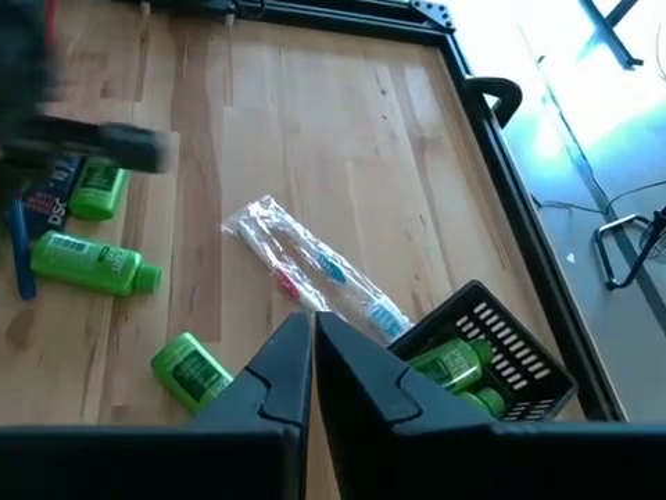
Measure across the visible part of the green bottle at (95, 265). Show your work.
Physical size ~ 3.7 cm
Edges: (90, 289), (101, 243)
Size in pixels = sqrt((101 - 90)**2 + (289 - 243)**2) = 47 px
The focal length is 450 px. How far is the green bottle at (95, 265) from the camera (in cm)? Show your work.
Depth = focal length * physical size / size in pixels = 450 * 3.7 / 47 = 35.4 cm
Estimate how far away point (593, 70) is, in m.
2.425
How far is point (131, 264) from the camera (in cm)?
35.6
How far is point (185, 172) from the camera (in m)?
0.445
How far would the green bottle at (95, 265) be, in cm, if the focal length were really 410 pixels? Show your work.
Depth = focal length * physical size / size in pixels = 410 * 3.7 / 47 = 32.3 cm
